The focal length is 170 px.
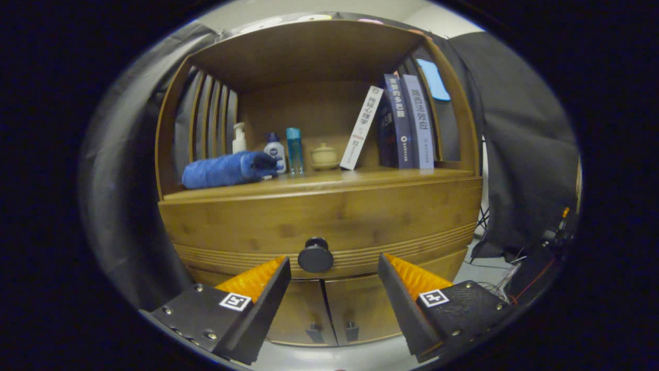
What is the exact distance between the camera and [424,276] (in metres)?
0.091

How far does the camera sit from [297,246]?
0.201 metres

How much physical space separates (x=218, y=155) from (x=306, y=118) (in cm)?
30.0

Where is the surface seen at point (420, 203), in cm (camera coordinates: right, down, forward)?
(12.0, 2.6, 20.3)

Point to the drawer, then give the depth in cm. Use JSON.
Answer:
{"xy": [320, 228], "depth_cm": 19.9}

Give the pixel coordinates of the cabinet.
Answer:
(289, 312)

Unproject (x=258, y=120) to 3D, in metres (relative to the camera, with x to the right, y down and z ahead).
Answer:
(-0.241, -0.254, 0.510)

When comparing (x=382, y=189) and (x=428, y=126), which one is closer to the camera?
(x=382, y=189)

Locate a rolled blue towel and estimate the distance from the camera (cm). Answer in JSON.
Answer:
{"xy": [226, 169], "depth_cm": 24.8}

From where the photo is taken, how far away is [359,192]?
196 millimetres

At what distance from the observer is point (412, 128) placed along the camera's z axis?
1.024ft

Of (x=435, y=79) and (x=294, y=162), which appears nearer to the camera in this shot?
(x=294, y=162)

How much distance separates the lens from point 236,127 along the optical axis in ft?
1.382

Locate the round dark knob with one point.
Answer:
(315, 255)

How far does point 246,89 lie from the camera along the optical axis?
467 mm

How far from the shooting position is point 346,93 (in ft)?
1.675

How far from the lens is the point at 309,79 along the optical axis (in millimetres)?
479

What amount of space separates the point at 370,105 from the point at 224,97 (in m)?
0.430

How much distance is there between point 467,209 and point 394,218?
0.140 metres

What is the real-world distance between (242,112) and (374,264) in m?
0.636

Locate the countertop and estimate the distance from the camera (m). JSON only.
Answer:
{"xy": [362, 178], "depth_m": 0.214}

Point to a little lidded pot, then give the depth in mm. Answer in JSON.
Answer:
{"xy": [324, 155], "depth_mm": 437}

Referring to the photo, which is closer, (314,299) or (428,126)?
(314,299)
